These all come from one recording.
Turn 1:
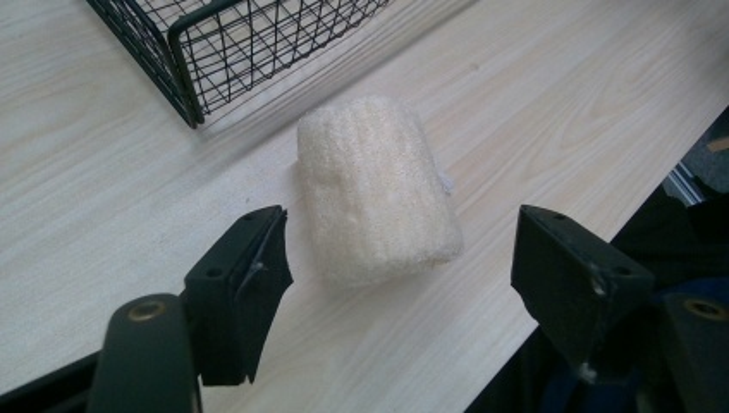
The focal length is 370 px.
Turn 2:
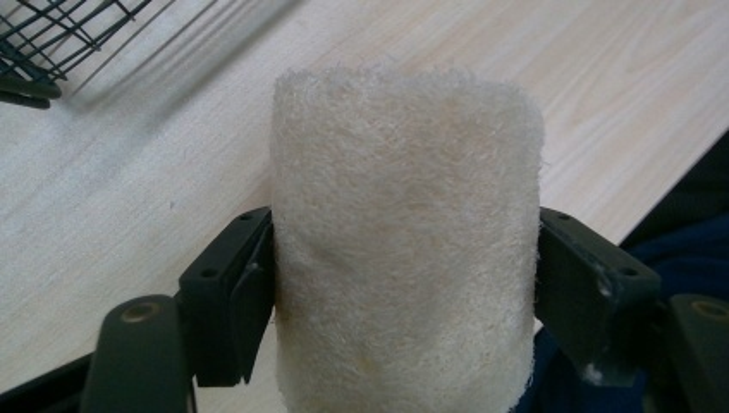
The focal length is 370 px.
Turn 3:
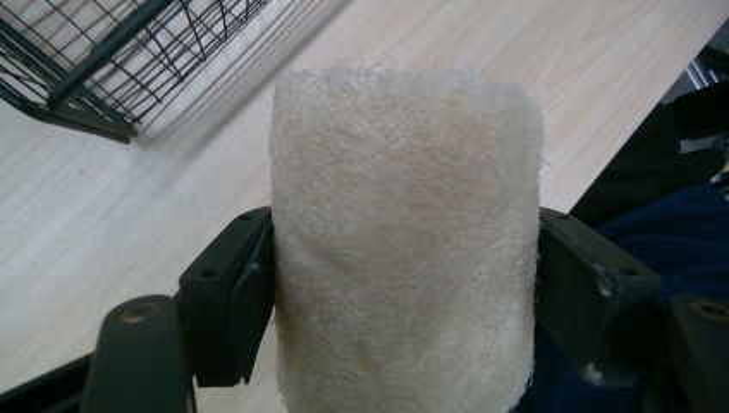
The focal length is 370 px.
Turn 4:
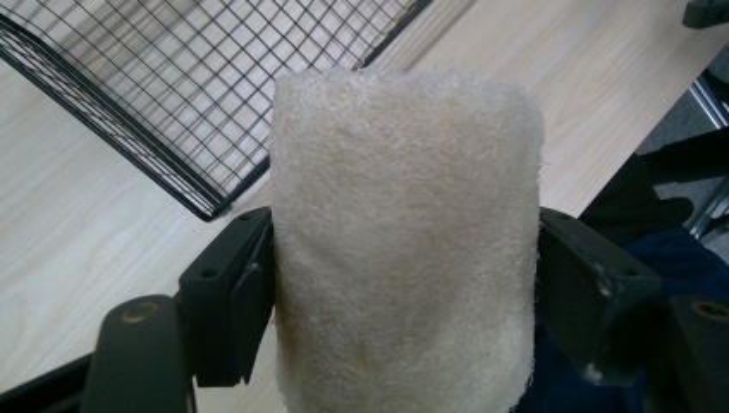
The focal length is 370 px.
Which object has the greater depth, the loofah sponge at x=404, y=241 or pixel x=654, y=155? pixel x=654, y=155
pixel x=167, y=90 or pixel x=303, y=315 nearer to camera pixel x=303, y=315
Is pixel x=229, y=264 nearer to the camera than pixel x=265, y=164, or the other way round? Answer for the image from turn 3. pixel x=229, y=264
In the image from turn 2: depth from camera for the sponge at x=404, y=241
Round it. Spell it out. seven centimetres
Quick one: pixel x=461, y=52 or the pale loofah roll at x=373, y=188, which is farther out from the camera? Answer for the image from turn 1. pixel x=461, y=52
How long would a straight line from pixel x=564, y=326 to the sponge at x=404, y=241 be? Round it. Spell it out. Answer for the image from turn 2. four centimetres
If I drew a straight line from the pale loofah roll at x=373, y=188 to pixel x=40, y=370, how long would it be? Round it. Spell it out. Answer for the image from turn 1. sixteen centimetres
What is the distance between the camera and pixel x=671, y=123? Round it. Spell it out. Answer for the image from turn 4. one hundred seventeen centimetres
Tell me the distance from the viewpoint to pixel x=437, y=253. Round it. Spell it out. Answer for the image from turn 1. fifteen centimetres
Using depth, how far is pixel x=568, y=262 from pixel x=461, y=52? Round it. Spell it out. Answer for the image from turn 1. twenty-one centimetres
